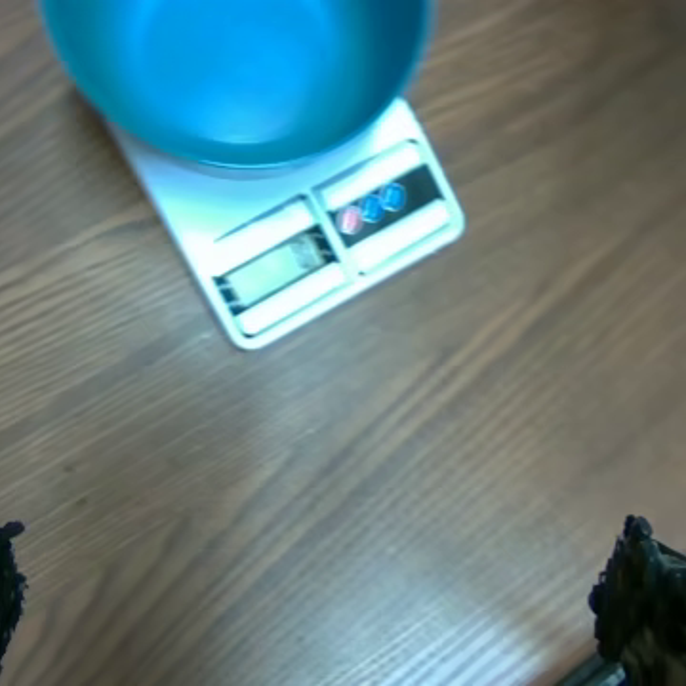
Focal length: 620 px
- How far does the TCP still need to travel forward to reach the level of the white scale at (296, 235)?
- 263 millimetres along the approach axis.
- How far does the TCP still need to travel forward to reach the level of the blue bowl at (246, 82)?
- 287 millimetres along the approach axis.
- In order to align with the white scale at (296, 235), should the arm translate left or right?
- That's left.
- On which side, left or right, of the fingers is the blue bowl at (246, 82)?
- That's left.
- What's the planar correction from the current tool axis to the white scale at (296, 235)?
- Go 14 millimetres left and 25 millimetres down.
